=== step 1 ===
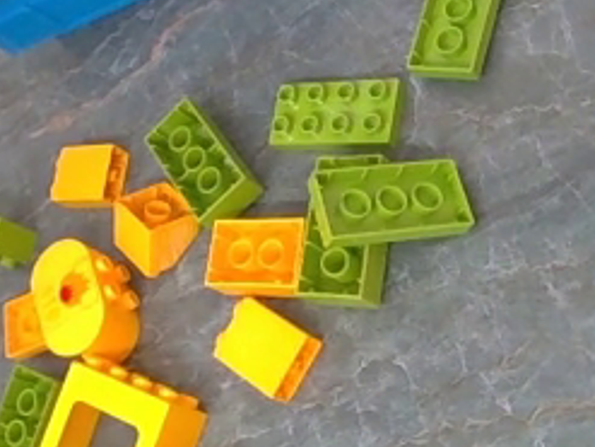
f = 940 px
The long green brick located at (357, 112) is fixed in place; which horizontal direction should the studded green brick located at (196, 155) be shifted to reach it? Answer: right
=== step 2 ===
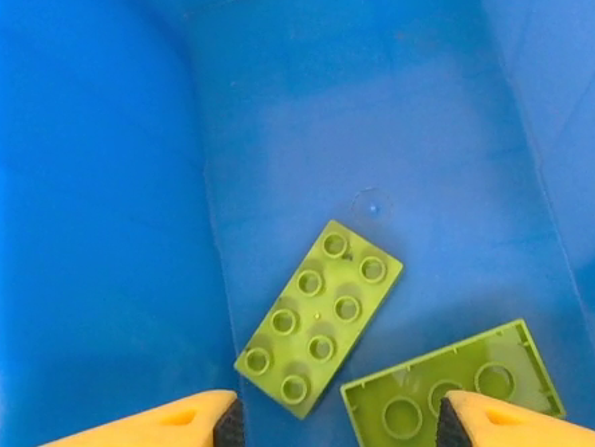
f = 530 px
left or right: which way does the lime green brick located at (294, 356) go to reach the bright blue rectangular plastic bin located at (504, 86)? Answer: right
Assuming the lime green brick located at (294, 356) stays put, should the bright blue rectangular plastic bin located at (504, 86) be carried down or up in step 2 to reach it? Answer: down
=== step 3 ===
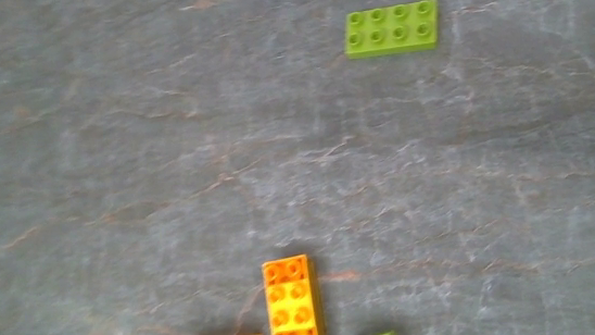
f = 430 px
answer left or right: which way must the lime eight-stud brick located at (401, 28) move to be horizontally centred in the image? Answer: left
